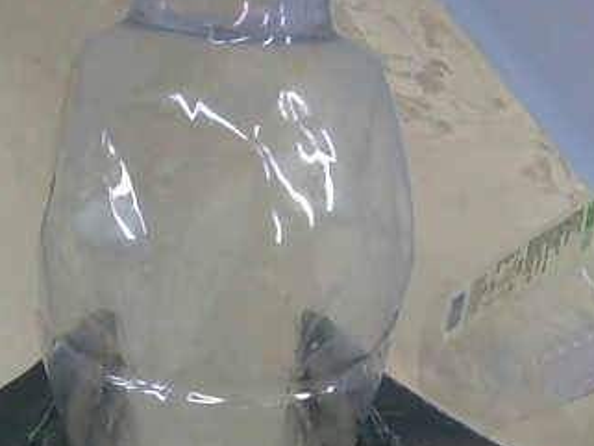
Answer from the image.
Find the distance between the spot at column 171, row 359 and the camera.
approximately 77 mm
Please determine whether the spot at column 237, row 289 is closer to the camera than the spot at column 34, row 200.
yes
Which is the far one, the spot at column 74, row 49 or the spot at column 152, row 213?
the spot at column 74, row 49
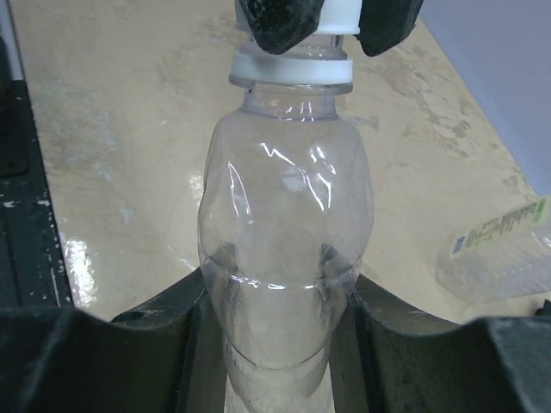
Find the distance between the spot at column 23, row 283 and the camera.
approximately 329 mm
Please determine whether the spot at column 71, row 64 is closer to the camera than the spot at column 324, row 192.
no
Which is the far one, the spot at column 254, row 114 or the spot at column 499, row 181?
the spot at column 499, row 181
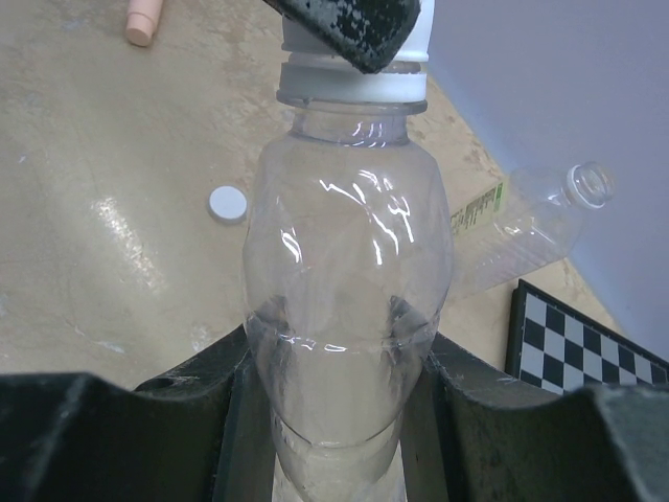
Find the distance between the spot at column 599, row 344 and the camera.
approximately 576 mm
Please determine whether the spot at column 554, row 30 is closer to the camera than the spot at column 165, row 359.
no
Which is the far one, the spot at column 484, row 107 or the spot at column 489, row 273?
the spot at column 484, row 107
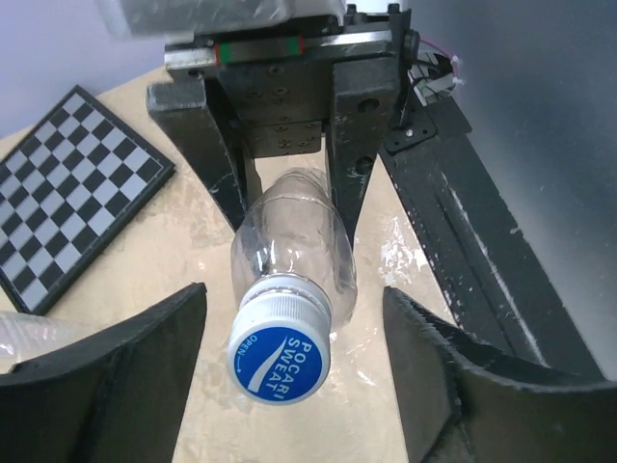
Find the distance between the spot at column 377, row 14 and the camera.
approximately 392 mm
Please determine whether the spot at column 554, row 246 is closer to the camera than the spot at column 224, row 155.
no
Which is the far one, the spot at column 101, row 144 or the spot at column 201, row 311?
the spot at column 101, row 144
